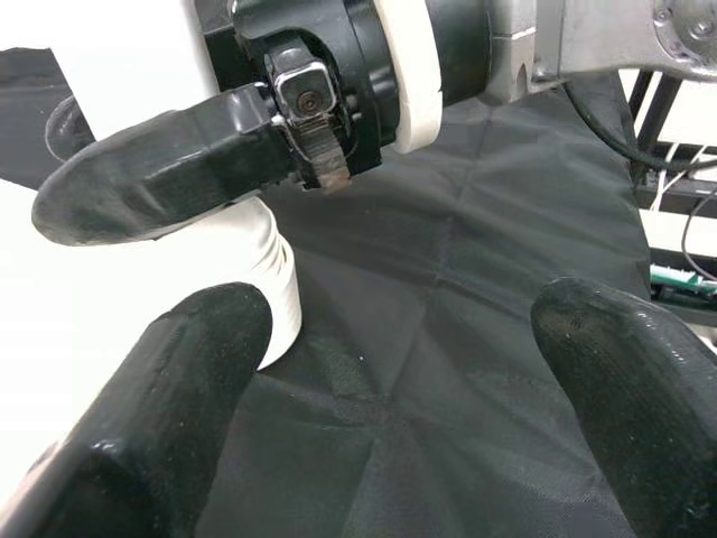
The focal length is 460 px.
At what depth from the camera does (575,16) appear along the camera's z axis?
123mm

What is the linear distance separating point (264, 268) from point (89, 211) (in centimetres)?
6.4

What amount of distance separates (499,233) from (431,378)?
9.8 cm

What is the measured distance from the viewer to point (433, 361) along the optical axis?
195 mm

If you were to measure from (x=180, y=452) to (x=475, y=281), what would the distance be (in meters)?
0.18

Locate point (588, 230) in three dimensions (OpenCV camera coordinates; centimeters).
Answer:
(12.2, -2.1, 24.6)

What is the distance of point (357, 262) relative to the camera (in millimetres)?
236

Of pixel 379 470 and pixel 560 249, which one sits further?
pixel 560 249

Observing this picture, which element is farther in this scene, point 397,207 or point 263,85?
point 397,207

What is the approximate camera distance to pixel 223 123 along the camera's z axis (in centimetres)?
9.7

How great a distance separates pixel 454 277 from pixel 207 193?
150 mm

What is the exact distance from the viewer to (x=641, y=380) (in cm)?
6.6

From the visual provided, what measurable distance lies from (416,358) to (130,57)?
0.490 feet

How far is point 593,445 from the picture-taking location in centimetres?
7.9

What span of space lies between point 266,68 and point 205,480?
85 mm

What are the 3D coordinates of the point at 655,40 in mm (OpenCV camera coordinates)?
(75, -59, 117)

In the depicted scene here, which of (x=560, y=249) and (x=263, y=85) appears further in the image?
(x=560, y=249)

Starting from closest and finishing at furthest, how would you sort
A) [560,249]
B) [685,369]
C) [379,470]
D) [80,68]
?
1. [685,369]
2. [80,68]
3. [379,470]
4. [560,249]

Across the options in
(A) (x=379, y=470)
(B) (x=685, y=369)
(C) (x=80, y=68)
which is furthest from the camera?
(A) (x=379, y=470)

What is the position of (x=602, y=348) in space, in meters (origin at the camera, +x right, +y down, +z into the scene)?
(0.039, 0.013, 0.075)

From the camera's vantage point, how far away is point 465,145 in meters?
0.30

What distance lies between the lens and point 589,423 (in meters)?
0.08

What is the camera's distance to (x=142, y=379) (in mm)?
61
